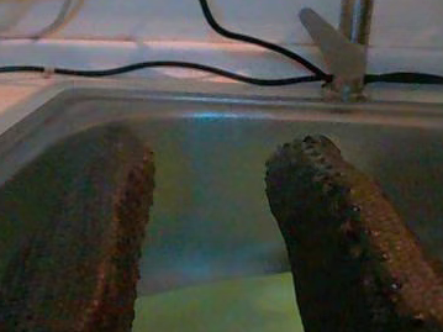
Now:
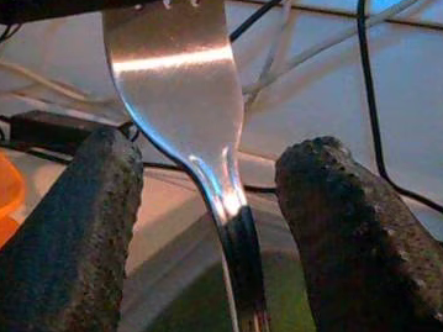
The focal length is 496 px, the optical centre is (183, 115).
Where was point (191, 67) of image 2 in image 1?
out of view
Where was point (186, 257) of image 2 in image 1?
[26, 139]
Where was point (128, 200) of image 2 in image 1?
on the gripper
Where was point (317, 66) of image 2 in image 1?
out of view
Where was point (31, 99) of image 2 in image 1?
out of view
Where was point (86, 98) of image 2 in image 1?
out of view
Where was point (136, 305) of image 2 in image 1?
out of view
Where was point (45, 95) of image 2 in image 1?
out of view
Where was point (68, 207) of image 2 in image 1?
on the gripper
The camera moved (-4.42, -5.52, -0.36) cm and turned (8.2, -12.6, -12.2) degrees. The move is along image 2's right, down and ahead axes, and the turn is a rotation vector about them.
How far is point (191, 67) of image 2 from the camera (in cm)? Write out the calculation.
Same point in image 1: out of view, so can't triangulate
Estimated depth ≈ 12.5 cm
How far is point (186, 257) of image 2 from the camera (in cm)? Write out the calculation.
Same point in image 1: (26, 139)
Lens distortion: small
Corrected for the turn = (26, 139) rotated by (-8.2, 12.6, 12.2) degrees = (129, 187)
Parallax in y = 187 - 257 = -70 px
Pixels from centre = 187 - 115 = 72 px
Depth = (focal length · move down - pixels from centre · move ahead) / parallax = (496 · (-5.52) - 72 · (-0.36)) / (-70) = (-2737.92 - (-25.92)) / (-70) = -2712 / (-70) = 38.7 cm
